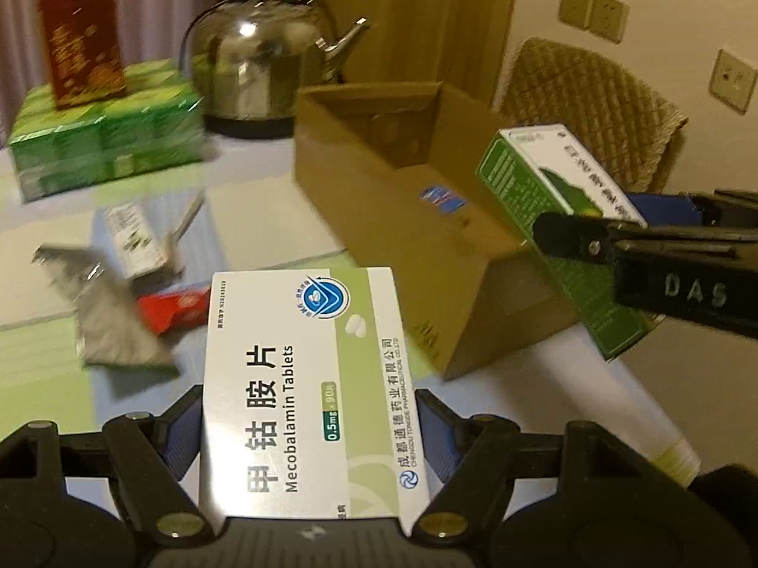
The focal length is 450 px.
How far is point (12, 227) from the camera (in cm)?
47.5
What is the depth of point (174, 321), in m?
0.363
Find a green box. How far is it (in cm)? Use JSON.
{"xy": [145, 130], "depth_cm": 53.2}
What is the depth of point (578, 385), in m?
0.350
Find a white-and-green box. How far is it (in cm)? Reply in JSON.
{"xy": [313, 429], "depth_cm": 13.3}
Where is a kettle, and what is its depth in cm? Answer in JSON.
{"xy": [262, 46], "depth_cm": 59.5}
